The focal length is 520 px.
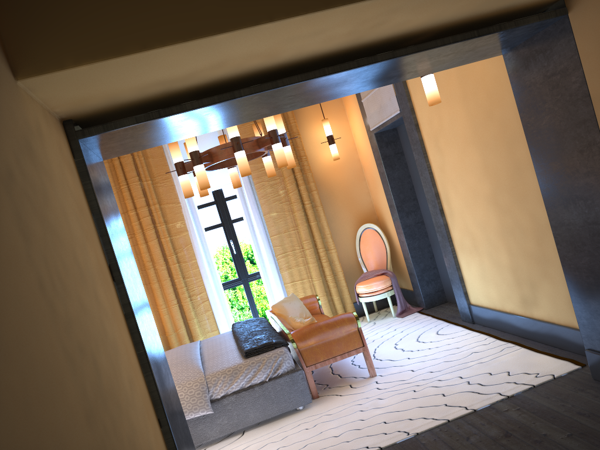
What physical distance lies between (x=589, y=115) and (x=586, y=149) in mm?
186

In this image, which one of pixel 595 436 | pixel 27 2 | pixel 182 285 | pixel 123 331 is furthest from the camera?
pixel 182 285

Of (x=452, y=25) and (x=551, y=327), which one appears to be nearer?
(x=452, y=25)

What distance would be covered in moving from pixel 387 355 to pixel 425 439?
175cm

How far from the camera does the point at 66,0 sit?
1.66m

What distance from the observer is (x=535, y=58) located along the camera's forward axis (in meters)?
2.94

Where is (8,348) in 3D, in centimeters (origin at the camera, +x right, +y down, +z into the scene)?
(-54, 21, 96)

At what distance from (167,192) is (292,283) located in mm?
1884

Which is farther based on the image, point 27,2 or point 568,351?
point 568,351

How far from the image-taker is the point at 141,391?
6.78 feet

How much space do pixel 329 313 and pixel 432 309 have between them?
127 cm

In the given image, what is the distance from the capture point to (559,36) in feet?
8.94

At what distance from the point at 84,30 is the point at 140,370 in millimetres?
1333

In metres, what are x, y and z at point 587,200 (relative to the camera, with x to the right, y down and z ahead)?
(1.60, -0.20, 2.89)

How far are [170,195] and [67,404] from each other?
5219 millimetres

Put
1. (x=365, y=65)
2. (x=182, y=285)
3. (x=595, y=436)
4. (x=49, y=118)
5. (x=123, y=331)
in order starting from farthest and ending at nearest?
1. (x=182, y=285)
2. (x=595, y=436)
3. (x=365, y=65)
4. (x=123, y=331)
5. (x=49, y=118)

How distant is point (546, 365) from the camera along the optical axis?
3655mm

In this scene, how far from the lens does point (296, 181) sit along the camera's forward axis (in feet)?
21.4

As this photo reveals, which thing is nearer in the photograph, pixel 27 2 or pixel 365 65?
pixel 27 2

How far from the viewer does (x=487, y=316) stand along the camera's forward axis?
15.7ft

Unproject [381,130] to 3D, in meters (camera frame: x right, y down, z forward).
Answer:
(0.93, -1.20, 5.96)

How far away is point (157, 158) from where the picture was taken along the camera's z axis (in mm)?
6202

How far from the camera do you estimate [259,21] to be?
1.77 meters
